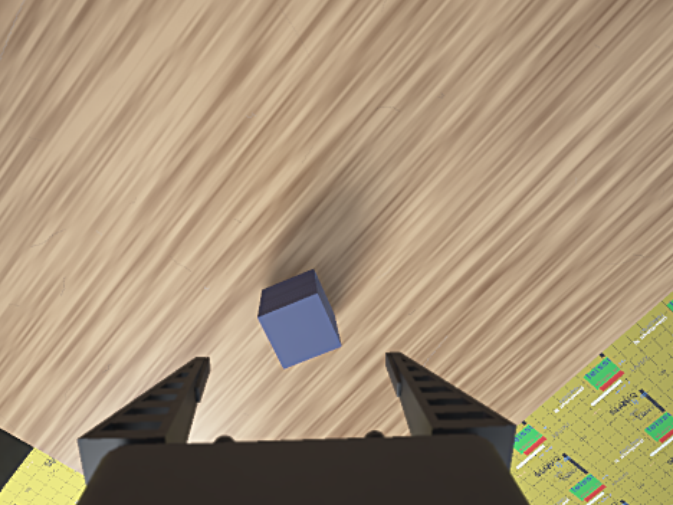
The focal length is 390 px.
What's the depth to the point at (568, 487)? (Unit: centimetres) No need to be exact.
124 centimetres
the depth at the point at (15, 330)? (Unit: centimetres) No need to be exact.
24 centimetres
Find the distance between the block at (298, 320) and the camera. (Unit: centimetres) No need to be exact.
22 centimetres
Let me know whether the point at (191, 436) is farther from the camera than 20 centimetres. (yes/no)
yes
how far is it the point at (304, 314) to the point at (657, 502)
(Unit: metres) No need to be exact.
1.58 metres
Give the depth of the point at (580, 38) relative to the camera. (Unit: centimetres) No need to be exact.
23 centimetres
